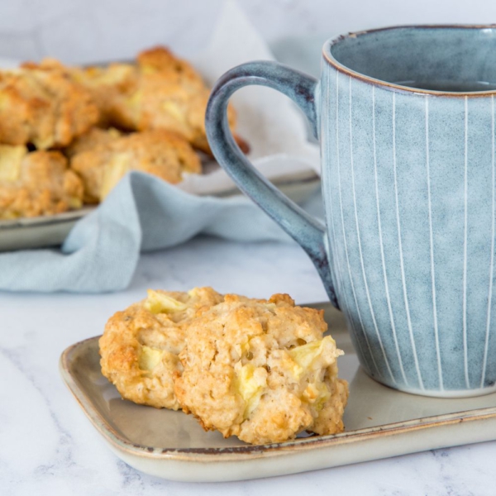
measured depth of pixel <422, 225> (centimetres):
36.8
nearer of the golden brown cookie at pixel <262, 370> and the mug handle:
golden brown cookie
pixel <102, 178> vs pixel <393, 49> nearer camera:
pixel <393, 49>
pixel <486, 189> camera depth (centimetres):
36.2
